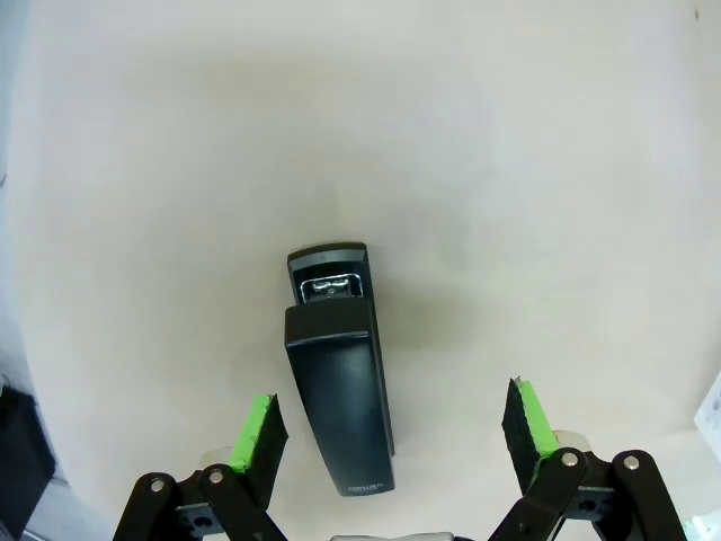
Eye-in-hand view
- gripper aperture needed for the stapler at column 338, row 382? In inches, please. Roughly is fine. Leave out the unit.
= 1
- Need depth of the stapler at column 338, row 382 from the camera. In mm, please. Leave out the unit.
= 134
